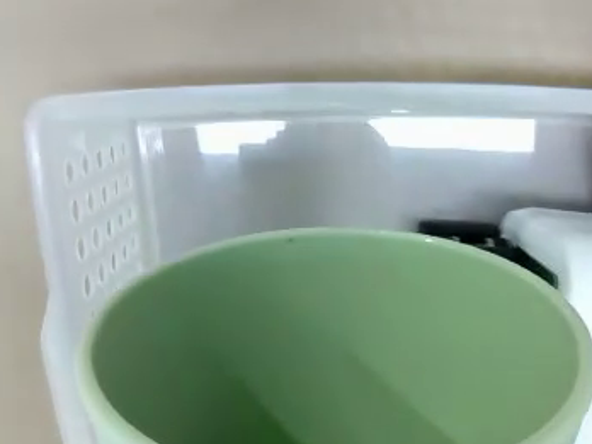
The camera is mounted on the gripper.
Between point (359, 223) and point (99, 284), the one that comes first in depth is point (99, 284).
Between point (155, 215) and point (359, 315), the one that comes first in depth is point (359, 315).
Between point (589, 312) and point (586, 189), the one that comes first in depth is point (589, 312).
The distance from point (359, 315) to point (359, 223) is 11.7 cm.
